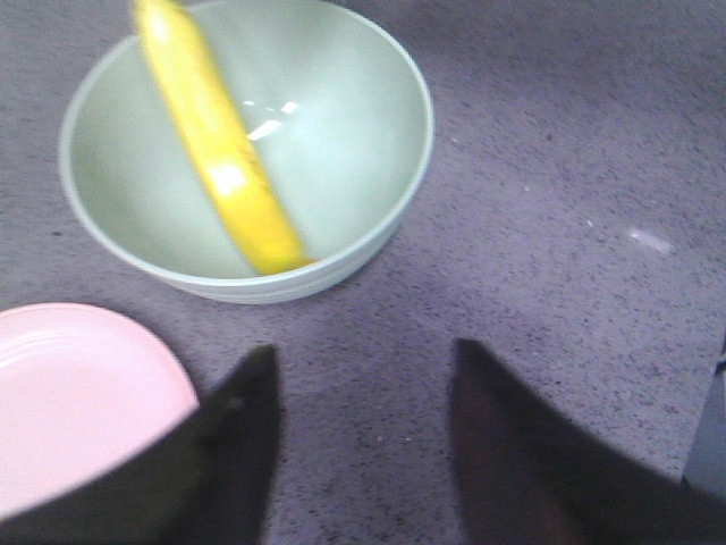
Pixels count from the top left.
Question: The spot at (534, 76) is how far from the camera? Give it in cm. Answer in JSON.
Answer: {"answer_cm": 44.0}

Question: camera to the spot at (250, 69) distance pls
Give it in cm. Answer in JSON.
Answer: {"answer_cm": 37.1}

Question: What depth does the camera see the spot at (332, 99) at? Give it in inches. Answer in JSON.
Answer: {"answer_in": 14.7}

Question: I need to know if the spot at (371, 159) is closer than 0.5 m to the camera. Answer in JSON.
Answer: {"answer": true}

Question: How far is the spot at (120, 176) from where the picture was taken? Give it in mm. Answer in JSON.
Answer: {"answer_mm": 316}

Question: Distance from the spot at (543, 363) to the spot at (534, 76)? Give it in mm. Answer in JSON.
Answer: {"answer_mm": 233}

